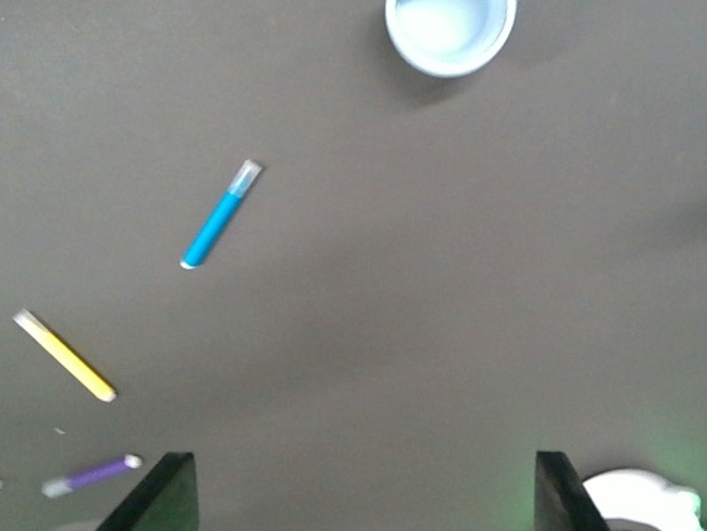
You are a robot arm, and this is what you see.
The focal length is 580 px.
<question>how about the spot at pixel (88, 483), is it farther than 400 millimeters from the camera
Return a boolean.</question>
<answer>true</answer>
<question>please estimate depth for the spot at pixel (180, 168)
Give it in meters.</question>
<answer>0.570 meters</answer>
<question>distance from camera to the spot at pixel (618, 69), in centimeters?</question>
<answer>49.4 centimeters</answer>
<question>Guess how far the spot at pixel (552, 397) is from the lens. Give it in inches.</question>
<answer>24.9 inches</answer>
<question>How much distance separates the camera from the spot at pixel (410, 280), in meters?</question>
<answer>0.593 meters</answer>
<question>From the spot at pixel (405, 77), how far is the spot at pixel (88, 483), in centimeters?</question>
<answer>62.7 centimeters</answer>
